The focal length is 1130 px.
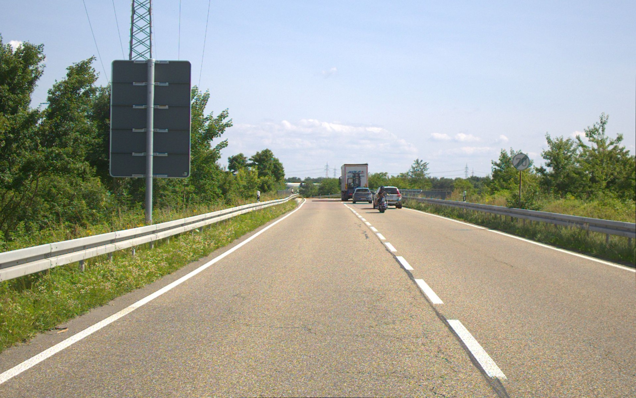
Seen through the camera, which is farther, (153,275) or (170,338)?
(153,275)

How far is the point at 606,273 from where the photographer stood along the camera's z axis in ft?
65.5

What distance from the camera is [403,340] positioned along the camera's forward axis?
37.1 ft

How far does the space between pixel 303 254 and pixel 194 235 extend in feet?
8.64

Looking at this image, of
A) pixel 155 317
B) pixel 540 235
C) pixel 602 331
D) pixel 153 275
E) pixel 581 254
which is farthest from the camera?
pixel 540 235

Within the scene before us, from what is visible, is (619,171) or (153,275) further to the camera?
(619,171)

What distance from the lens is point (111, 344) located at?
10.8 metres

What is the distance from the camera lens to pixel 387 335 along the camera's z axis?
38.0 ft

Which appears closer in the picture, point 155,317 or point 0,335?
point 0,335

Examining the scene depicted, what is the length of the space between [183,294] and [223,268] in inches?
203

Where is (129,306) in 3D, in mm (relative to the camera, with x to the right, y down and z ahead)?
(-2344, 1388, 14272)

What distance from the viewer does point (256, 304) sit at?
14511 millimetres

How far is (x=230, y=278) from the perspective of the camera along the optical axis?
18585mm

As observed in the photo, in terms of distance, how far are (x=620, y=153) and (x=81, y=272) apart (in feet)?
149

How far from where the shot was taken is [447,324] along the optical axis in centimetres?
1250

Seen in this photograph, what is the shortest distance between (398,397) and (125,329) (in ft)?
14.9

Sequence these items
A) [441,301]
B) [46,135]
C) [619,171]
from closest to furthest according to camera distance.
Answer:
[441,301] < [46,135] < [619,171]

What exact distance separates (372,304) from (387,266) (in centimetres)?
681

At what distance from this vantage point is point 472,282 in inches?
716

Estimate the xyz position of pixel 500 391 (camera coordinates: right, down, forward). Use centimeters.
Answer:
(137, 145, 844)

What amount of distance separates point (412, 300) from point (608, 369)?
19.4ft

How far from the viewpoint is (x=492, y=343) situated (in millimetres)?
11085

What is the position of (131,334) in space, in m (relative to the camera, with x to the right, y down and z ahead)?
(-1.88, 1.41, 11.59)
